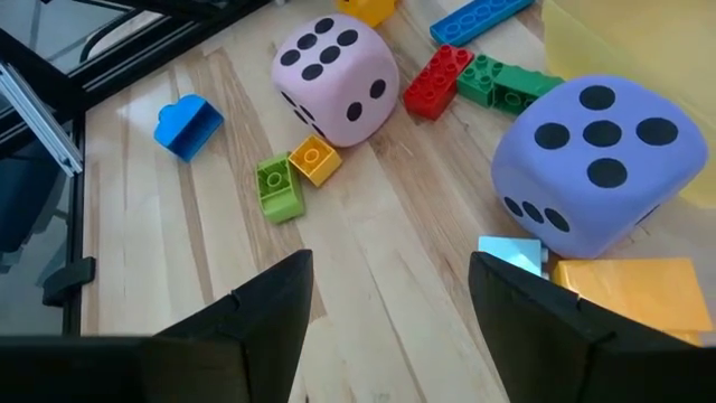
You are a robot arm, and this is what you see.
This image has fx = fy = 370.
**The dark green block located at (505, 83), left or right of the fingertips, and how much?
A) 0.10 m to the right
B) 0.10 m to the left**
A)

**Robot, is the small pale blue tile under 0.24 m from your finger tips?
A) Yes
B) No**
A)

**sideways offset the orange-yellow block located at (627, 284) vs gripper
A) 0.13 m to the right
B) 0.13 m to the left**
A)

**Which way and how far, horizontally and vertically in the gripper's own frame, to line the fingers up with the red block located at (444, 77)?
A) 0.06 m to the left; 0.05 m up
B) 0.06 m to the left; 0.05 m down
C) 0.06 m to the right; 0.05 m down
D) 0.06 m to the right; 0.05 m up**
D)

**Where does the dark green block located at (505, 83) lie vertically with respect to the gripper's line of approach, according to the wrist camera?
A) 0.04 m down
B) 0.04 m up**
B)

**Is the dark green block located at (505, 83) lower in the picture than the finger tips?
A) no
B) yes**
A)

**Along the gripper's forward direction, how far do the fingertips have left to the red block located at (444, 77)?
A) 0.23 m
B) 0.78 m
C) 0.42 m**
A)

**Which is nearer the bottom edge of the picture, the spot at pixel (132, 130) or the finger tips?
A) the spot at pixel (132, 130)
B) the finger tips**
B)

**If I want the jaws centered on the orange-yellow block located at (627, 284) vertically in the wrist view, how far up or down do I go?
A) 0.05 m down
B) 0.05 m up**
A)

